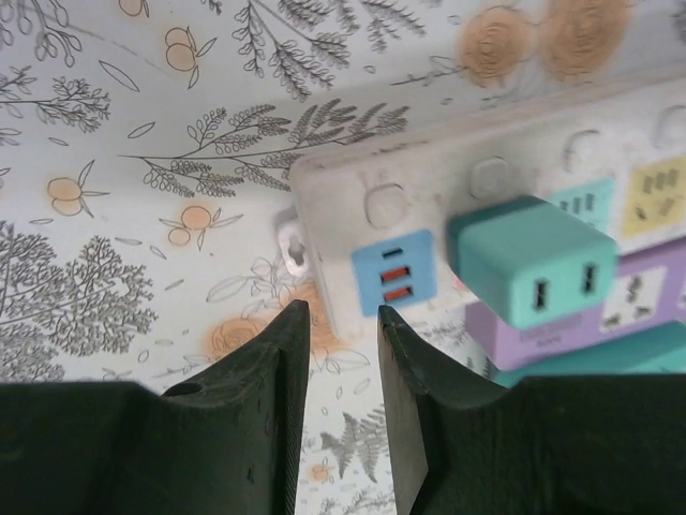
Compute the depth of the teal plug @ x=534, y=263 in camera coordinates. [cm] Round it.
Depth: 13cm.
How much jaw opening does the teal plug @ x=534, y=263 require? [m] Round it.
I'd estimate 0.05m.
